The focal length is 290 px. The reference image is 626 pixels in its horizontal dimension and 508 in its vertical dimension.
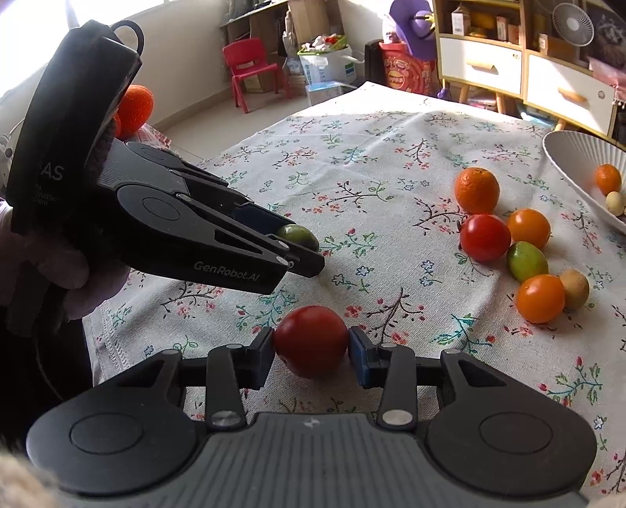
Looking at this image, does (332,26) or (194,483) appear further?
(332,26)

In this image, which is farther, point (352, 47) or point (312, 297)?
point (352, 47)

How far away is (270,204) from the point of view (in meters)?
0.284

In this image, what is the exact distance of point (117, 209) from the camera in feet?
0.282

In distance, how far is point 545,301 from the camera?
130 millimetres

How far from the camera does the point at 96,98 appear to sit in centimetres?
6.6

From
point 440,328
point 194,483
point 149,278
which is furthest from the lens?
point 149,278

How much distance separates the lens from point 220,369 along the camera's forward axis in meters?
0.078

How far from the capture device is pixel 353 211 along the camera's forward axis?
9.97 inches

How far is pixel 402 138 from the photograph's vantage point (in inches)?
12.68

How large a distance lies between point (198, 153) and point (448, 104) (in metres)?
1.290

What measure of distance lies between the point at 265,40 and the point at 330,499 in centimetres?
233.6

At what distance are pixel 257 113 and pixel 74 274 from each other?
5.871 ft

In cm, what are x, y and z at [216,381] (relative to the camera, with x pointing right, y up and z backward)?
(-2.5, -3.1, -7.1)

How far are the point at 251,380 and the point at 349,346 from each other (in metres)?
0.050

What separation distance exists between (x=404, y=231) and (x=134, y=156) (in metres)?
0.198

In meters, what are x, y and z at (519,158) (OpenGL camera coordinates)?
(0.248, 0.128, -0.262)

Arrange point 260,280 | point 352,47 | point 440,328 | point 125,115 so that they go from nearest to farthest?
point 260,280 < point 440,328 < point 125,115 < point 352,47

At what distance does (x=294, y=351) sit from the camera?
0.399 ft

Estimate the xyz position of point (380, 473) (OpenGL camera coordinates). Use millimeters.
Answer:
(12, -36, -41)

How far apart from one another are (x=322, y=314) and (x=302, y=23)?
6.247 ft

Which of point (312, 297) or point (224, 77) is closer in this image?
point (312, 297)

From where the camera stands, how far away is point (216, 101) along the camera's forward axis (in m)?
2.066
